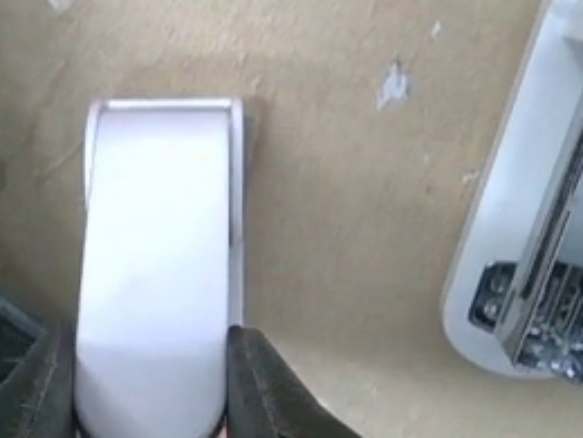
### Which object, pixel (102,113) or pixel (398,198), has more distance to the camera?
Out of pixel (102,113) and pixel (398,198), the one further from the camera is pixel (398,198).

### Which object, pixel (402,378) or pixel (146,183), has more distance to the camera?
Out of pixel (402,378) and pixel (146,183), the one further from the camera is pixel (402,378).

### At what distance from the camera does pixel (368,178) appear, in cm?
From the look of it, pixel (368,178) is 19.1 centimetres from the camera.

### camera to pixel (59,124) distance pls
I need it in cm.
From the look of it, pixel (59,124) is 18.6 centimetres from the camera.

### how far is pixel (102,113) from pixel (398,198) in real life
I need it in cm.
The straight-line distance between pixel (398,198) and pixel (102,113) is 6.1 centimetres.

